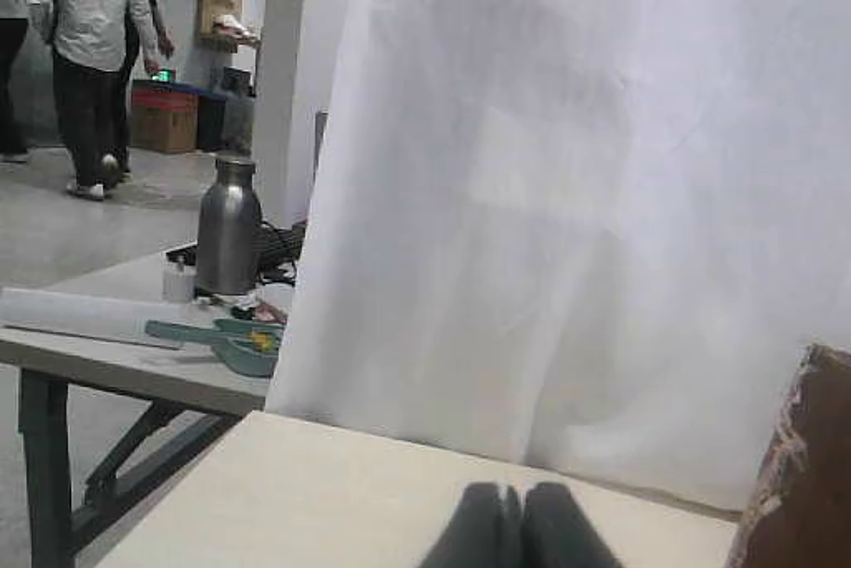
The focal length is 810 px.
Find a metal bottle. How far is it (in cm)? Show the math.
Location: (229, 211)
Opposite edges: (223, 294), (235, 157)
Size in pixels = sqrt((235 - 223)^2 + (294 - 157)^2) = 138 px
Physical size ≈ 15.5 cm
Distance from the camera = focal length * physical size / size in pixels = 810 * 15.5 / 138 = 91.0 cm
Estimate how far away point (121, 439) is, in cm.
95.7
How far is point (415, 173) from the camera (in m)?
0.64
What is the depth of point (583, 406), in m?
0.71
